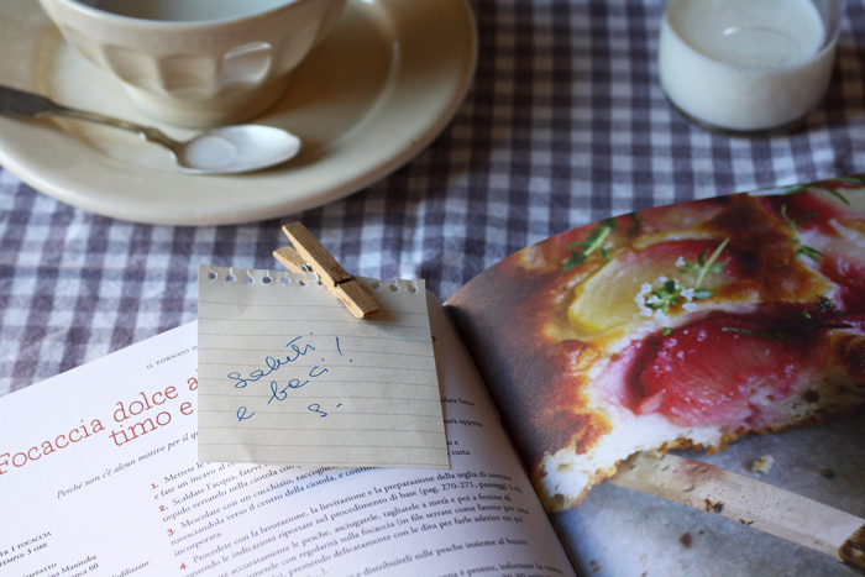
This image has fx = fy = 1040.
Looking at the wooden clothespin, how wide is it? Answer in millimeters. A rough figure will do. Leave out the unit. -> 9
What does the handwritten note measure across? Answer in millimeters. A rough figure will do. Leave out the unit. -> 82
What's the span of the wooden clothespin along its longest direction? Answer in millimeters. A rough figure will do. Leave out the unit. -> 44
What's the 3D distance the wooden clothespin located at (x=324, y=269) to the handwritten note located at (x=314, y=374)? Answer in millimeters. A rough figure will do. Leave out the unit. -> 39
